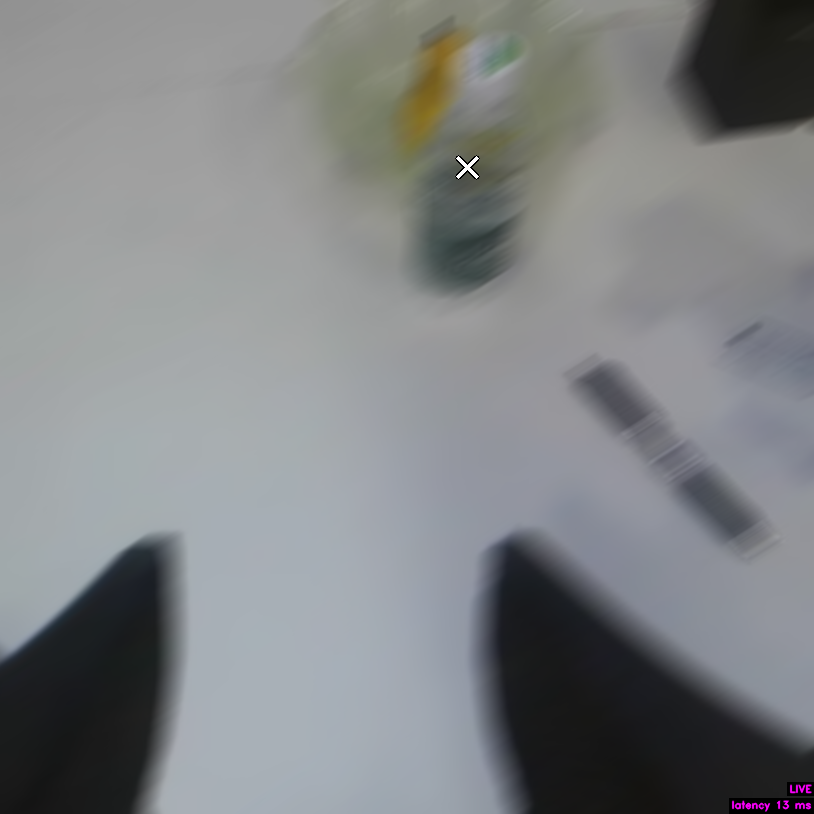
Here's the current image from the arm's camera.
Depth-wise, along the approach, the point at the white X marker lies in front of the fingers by 365 mm.
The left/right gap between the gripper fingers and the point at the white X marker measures 80 mm right.
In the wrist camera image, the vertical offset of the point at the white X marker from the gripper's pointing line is 17 mm up.
